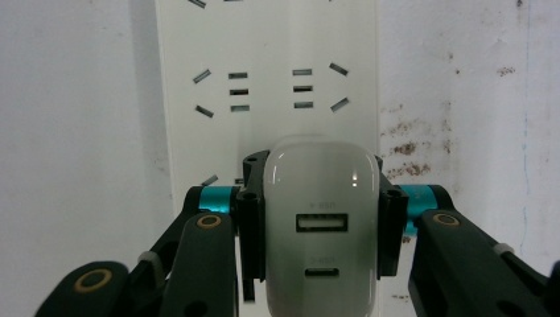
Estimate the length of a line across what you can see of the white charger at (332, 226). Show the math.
True size ≈ 3.1 cm
Opposite edges: (266, 226), (377, 226)
Apparent size = 377 - 266 = 111 px
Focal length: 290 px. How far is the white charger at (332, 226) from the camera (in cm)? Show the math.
Distance = focal length × true size / apparent size = 290 × 3.1 / 111 = 8.1 cm
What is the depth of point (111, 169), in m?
0.147
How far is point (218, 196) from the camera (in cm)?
8.5
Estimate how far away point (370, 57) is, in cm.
11.1
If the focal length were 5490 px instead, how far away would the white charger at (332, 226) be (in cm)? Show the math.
Distance = focal length × true size / apparent size = 5490 × 3.1 / 111 = 153.3 cm
